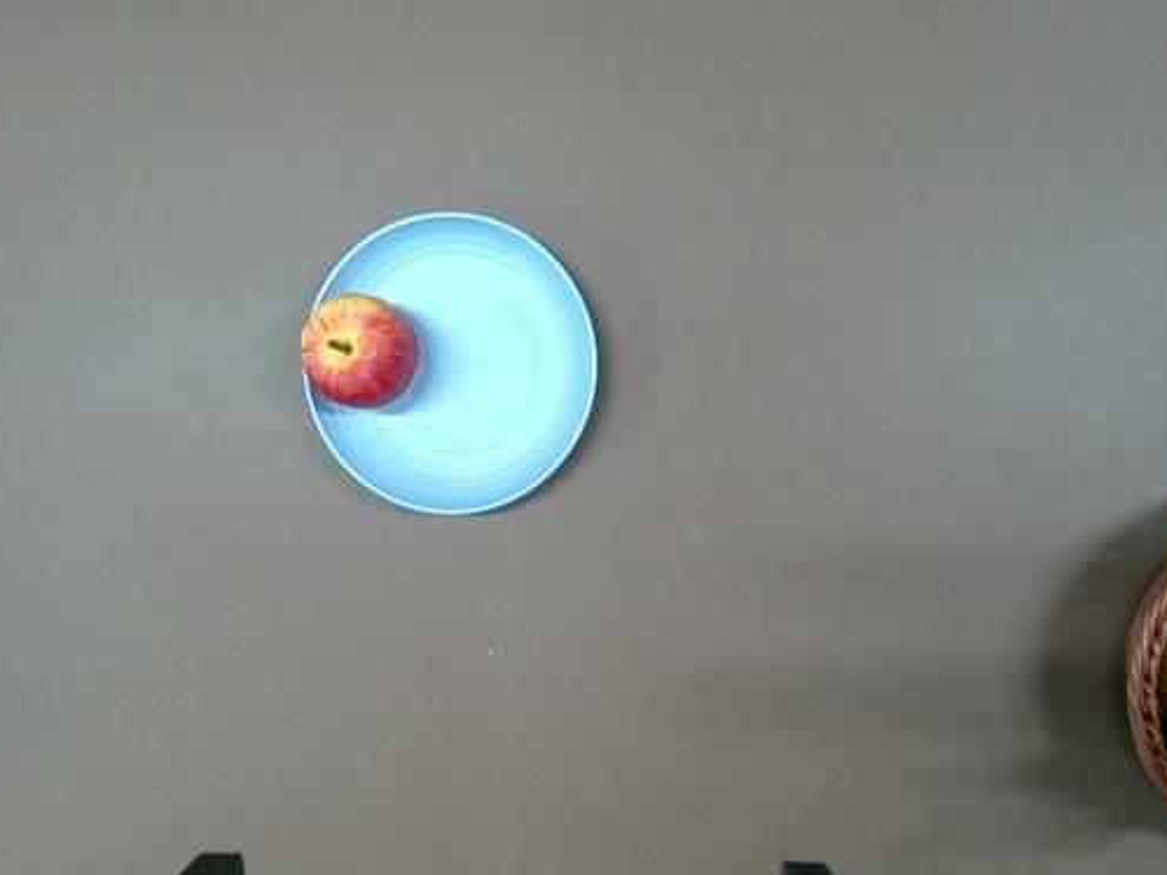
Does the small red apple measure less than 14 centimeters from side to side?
Yes.

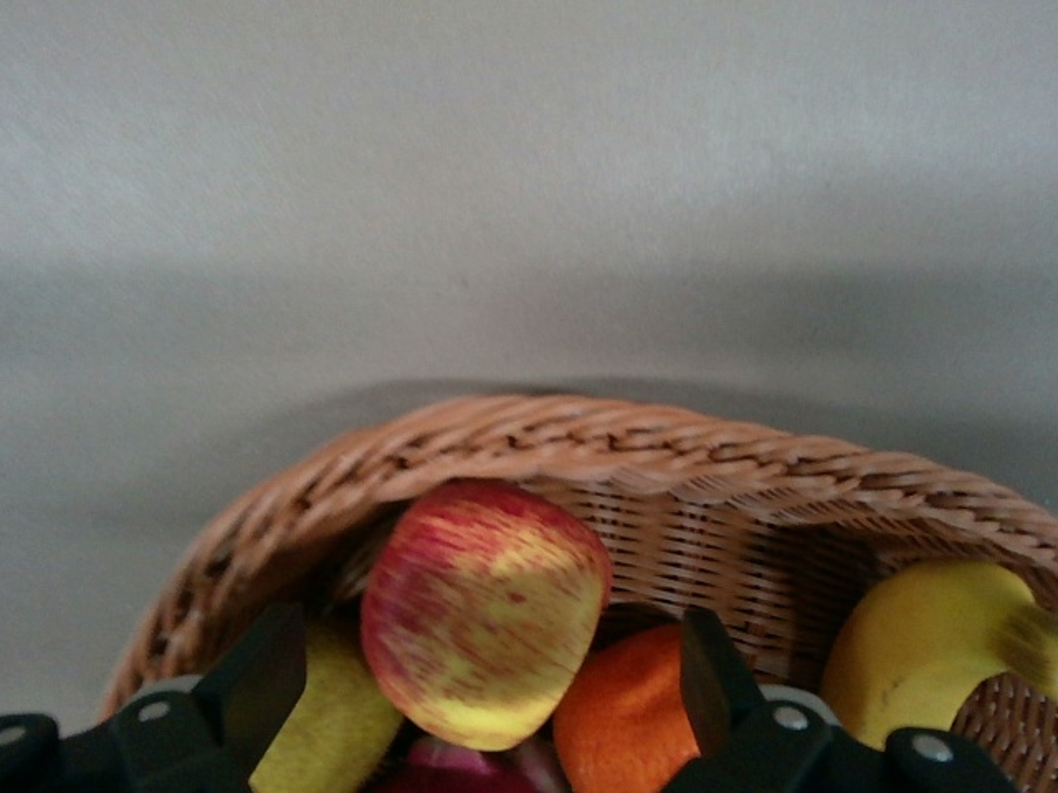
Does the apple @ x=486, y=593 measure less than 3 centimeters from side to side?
No.

